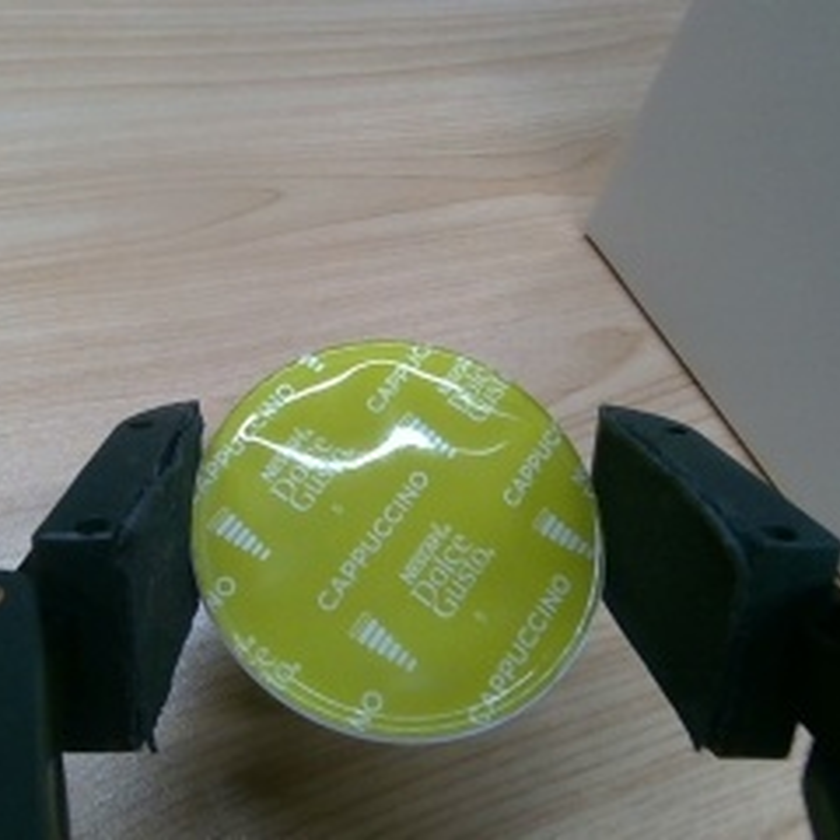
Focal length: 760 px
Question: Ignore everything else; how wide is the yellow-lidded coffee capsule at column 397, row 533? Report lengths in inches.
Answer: 1.7 in

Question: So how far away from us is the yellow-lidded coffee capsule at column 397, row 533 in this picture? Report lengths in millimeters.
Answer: 82 mm

